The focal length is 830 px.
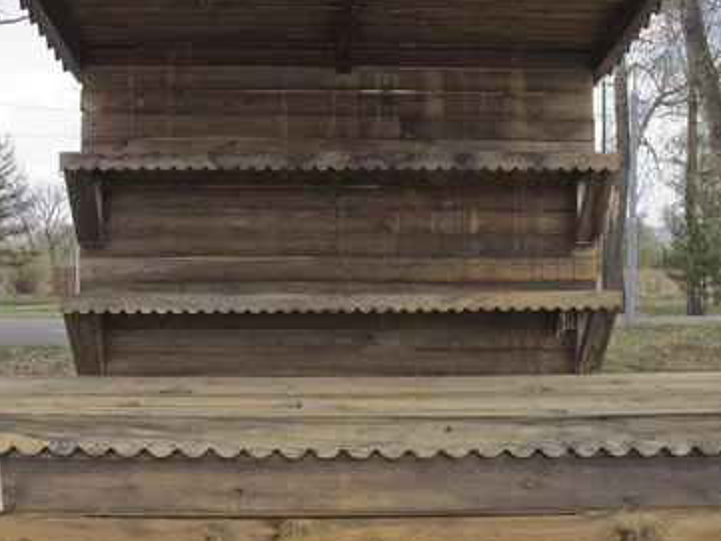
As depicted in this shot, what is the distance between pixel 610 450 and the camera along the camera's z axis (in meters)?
2.79

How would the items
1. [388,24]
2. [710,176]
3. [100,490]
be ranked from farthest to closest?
[710,176] > [388,24] > [100,490]

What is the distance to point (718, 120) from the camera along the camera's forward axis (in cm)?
1430

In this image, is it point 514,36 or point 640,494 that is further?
point 514,36

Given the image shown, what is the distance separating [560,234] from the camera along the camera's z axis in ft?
17.9

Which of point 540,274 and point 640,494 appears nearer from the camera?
point 640,494

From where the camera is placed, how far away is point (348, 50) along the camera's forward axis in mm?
5181

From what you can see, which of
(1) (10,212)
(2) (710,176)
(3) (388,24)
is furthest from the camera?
(1) (10,212)

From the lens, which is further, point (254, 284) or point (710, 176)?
point (710, 176)

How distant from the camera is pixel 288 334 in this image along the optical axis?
541 cm

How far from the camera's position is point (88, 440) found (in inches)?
107

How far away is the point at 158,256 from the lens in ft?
17.4

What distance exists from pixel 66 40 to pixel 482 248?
281 cm

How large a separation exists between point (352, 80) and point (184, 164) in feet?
4.02

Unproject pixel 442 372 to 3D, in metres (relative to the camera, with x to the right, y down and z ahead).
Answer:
(0.53, 0.66, 5.37)

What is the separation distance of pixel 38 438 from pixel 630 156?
75.4 feet

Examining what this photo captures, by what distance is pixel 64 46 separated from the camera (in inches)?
193

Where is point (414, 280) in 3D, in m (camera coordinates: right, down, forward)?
(0.34, 0.07, 5.32)

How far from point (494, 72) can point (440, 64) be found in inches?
13.8

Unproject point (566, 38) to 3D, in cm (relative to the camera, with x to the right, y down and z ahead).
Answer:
(128, -144, 523)

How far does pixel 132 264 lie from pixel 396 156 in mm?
1797

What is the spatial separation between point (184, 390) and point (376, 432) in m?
1.02

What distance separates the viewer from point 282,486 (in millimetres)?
2795
